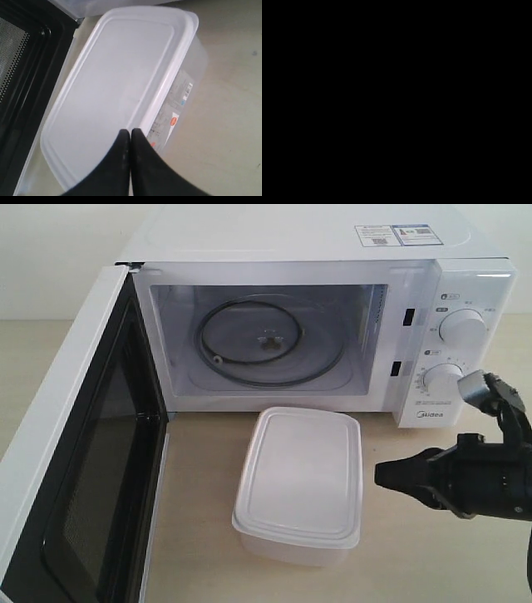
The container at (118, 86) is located 3.1 inches from the end effector's fingertips.
